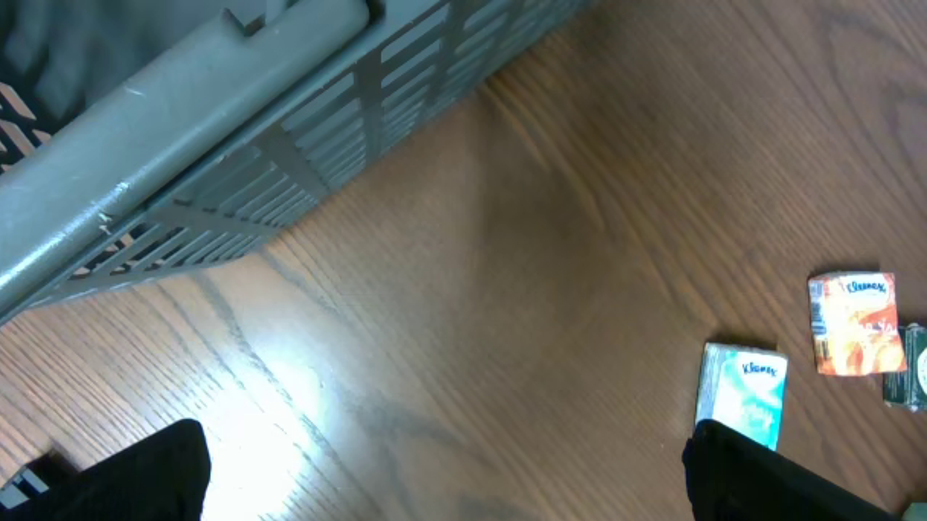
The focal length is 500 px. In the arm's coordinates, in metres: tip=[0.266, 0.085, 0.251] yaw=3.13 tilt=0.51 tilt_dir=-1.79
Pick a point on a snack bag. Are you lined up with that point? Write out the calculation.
Snack bag: pixel (854, 296)
Where the gripper would land: (400, 338)
Gap right in the picture ≈ 0.326 m
Gap up in the picture ≈ 0.032 m
Picture right, in the arm's axes = (cos(yaw), sin(yaw)) = (cos(3.13), sin(3.13)) = (-1.000, 0.012)
Picture up, in the arm's axes = (-sin(yaw), cos(yaw)) = (-0.012, -1.000)
Move = gap right × picture right + gap up × picture up = 0.326 × (-1.000, 0.012) + 0.032 × (-0.012, -1.000) = (-0.326, -0.028) m
Goal = tip + move = (0.266, 0.085) + (-0.326, -0.028) = (-0.060, 0.057) m
Distance to move = √((-0.326)² + (-0.028)²) = 0.327 m
Lined up (within 0.02 m)? 0.327 ≥ 0.02, so no
